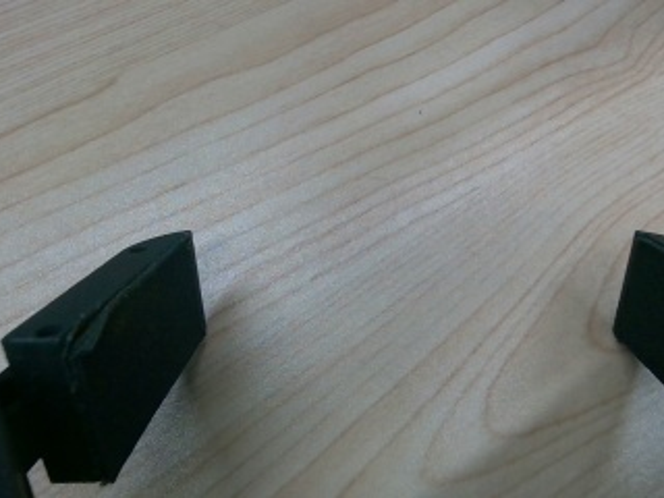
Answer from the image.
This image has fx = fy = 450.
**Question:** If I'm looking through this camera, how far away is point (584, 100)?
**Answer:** about 3.9 inches

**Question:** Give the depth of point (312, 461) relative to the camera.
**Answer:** about 2.8 inches

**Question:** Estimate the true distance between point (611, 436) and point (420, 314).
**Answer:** about 1.4 inches

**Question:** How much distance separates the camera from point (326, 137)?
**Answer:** about 3.9 inches

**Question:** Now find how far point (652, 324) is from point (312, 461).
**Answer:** about 2.2 inches

